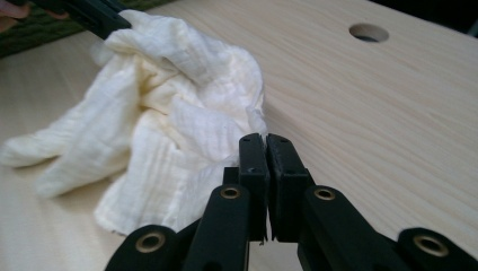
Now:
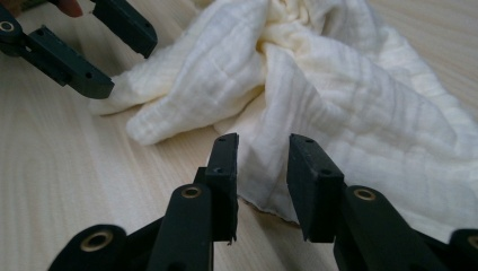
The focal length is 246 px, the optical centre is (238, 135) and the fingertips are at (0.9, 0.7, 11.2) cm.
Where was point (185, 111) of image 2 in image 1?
[74, 172]
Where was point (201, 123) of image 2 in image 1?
[91, 179]
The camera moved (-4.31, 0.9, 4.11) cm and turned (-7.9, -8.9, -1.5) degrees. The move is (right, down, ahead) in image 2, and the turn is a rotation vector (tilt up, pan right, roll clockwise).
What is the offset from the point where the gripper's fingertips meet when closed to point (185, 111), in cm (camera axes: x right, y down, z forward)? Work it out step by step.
In image 1: (74, 172)
Lens distortion: small
Without the rotation = (74, 172) rotated by (7.9, 8.9, 1.5) degrees = (125, 133)
Shift in x = 125 - 185 = -60 px
Pixels from centre = 125 - 238 = -113 px
Depth = (focal length * move right - pixels from centre * move ahead) / shift = (246 * (-4.31) - (-113) * 4.11) / (-60) = (-1060.26 - (-464.43)) / (-60) = -595.83 / (-60) = 9.9 cm
Right of the camera = (x - centre x) * depth / focal length = (185 - 238) * 9.9 / 246 = -2.1 cm
Down from the camera = (y - centre y) * depth / focal length = (111 - 135) * 9.9 / 246 = -1.0 cm
From the fingertips = (right, down, depth) - fingertips = (-2.1, -1.0, 9.9) - (0.9, 0.7, 11.2) = (-3.0, -1.7, -1.3) cm
Between the fingers? no
